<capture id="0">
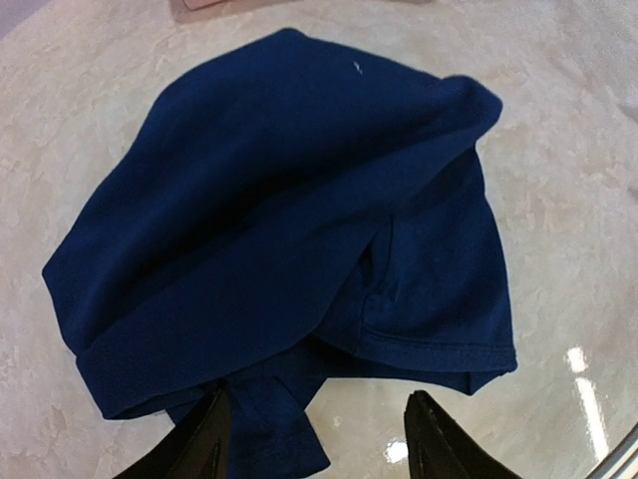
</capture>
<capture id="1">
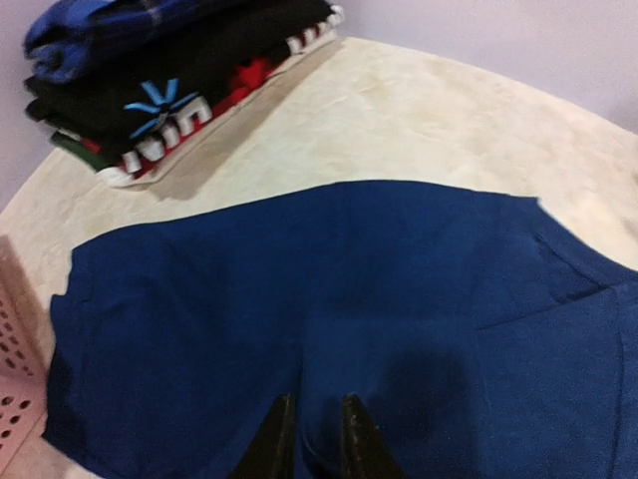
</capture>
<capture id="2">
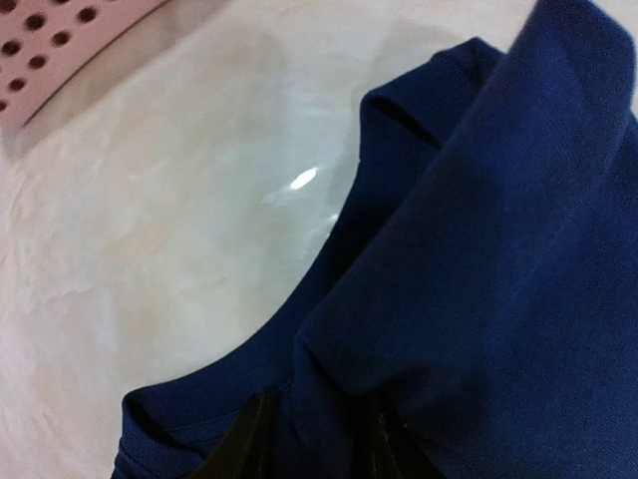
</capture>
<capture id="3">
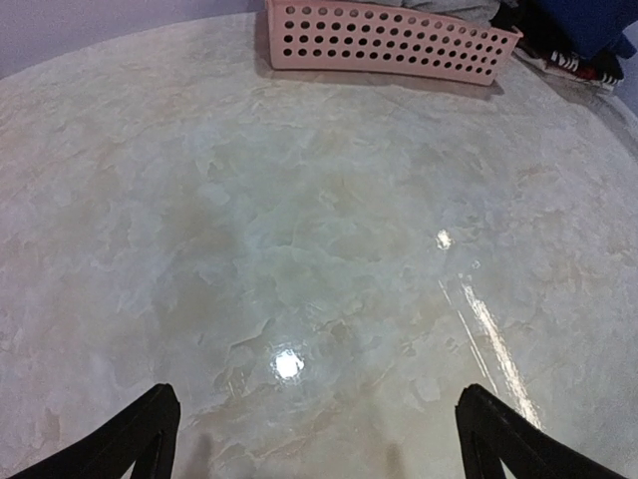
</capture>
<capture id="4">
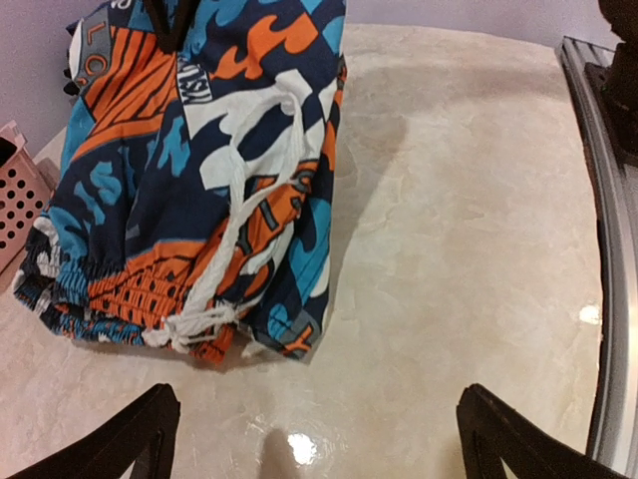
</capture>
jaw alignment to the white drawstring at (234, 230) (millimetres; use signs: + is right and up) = -34, 31
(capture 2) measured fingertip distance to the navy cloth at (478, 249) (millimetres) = 65
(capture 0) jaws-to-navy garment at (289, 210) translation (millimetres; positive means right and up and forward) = -11, 40, 62
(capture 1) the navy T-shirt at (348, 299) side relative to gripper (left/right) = right
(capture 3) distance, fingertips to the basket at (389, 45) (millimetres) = 336
